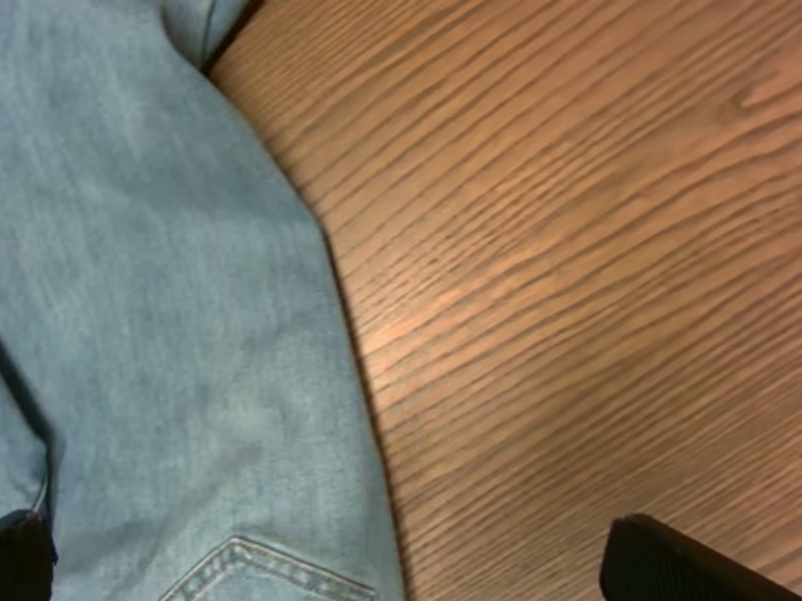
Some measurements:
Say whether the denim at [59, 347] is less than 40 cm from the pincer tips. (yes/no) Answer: yes
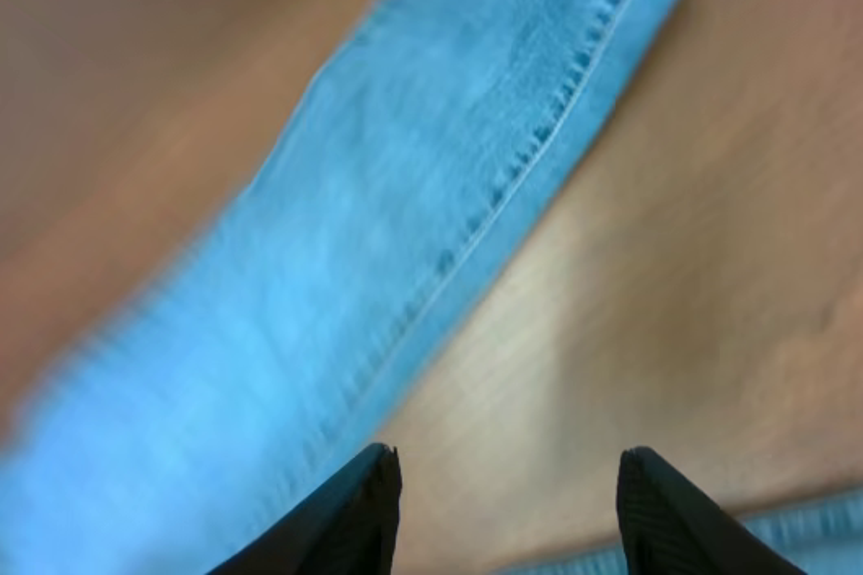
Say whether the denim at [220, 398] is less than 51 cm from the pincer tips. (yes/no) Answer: yes
